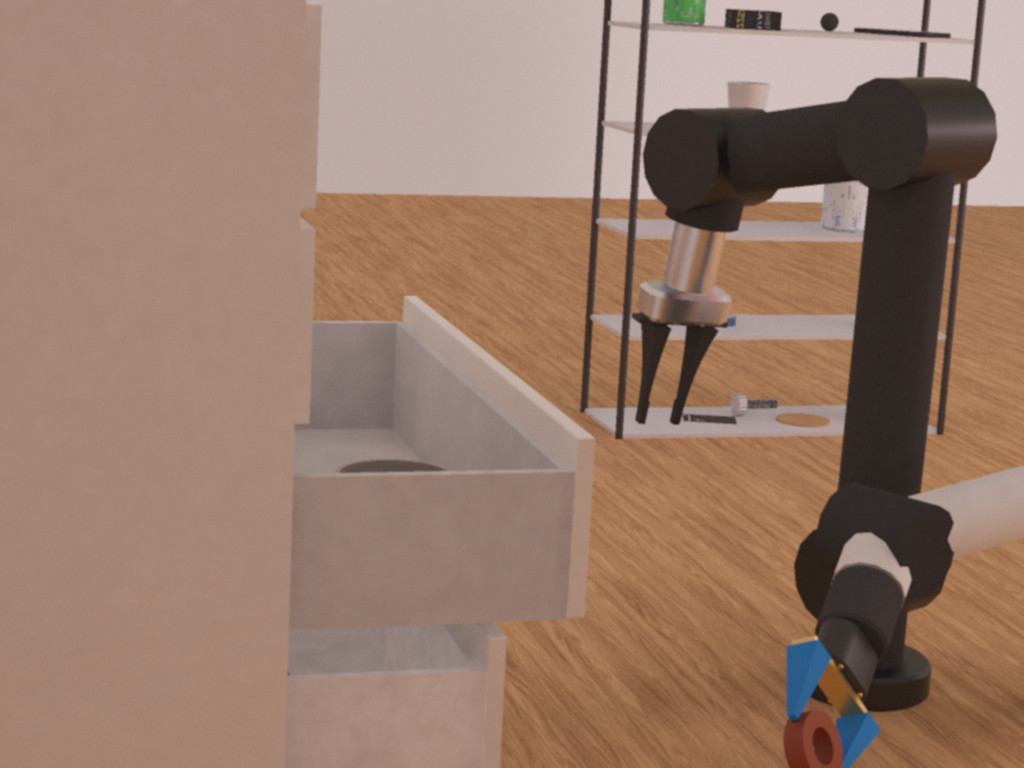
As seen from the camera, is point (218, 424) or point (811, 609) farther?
point (811, 609)

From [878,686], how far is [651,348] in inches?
17.40

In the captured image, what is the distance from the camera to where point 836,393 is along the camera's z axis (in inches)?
137.44

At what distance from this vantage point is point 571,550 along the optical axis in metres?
1.319

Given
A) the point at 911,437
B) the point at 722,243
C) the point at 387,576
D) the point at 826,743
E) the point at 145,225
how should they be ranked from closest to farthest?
the point at 145,225 < the point at 387,576 < the point at 826,743 < the point at 911,437 < the point at 722,243

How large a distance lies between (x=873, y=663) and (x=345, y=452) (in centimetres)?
49.6

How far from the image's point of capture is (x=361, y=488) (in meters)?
1.273

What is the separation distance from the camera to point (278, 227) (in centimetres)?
120.8

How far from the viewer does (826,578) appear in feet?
6.498

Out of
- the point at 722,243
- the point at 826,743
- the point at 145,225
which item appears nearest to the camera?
the point at 145,225

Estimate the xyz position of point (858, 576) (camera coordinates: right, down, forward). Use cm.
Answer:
(30.8, 17.1, 175.9)

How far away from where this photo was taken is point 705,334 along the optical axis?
2.164 meters

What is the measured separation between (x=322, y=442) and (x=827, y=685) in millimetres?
491

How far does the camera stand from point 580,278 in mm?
4640

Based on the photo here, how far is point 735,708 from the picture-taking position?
1.963 metres

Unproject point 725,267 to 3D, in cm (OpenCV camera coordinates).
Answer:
(53.2, -29.0, 493.4)

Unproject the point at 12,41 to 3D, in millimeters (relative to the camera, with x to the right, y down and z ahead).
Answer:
(-289, -198, 1145)

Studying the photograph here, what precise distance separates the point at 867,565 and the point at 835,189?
1.470 metres

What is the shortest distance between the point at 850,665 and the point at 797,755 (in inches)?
4.32

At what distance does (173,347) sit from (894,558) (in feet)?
2.670

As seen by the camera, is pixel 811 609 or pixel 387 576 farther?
pixel 811 609

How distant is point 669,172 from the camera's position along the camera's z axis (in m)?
2.082

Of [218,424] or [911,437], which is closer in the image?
[218,424]
